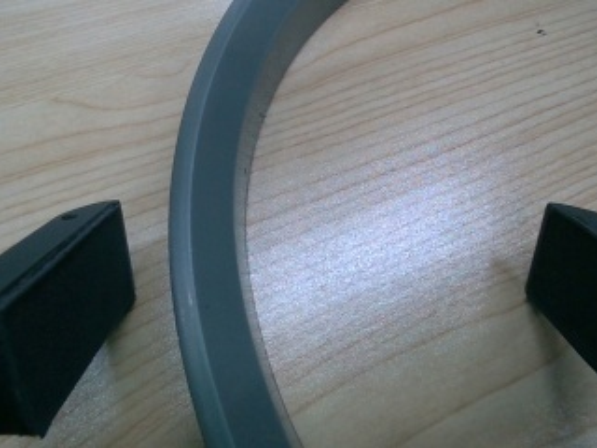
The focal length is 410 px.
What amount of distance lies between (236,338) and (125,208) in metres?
0.051

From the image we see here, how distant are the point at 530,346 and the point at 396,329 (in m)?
0.031

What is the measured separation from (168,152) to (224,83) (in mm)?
29

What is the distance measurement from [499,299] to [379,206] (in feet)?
0.119

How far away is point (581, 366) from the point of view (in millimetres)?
89

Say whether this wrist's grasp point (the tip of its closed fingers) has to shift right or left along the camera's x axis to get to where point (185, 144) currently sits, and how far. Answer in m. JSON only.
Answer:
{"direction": "left", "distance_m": 0.030}

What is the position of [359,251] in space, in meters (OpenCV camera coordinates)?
(0.015, 0.007, 0.100)

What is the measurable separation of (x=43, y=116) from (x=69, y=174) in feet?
0.073

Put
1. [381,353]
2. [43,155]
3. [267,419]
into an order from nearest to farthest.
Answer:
[267,419]
[381,353]
[43,155]

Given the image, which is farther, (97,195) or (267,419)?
(97,195)

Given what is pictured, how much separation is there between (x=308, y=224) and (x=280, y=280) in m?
0.016

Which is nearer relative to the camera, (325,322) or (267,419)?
(267,419)

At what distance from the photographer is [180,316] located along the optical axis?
0.073 metres

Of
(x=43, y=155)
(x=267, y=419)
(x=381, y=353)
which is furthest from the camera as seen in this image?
(x=43, y=155)

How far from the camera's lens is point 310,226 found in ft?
0.335

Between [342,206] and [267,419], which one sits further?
[342,206]

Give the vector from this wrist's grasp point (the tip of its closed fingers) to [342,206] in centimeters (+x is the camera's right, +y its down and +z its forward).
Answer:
(0.5, 0.0, -0.3)

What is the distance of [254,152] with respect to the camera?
0.363 ft

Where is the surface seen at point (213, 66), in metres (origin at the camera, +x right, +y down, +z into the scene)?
(-0.019, -0.036, 0.093)

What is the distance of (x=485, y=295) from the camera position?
0.096 metres

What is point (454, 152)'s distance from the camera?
11.1 cm

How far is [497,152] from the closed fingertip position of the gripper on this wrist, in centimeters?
5.1

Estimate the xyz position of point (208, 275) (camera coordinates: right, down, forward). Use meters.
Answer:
(-0.017, 0.010, 0.076)

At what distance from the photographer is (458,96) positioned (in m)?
0.119

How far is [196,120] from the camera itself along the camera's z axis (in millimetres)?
87

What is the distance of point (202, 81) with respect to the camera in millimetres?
92

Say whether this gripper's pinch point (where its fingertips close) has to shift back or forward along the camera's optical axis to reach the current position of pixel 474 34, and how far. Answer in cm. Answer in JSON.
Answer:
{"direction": "forward", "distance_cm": 2.1}
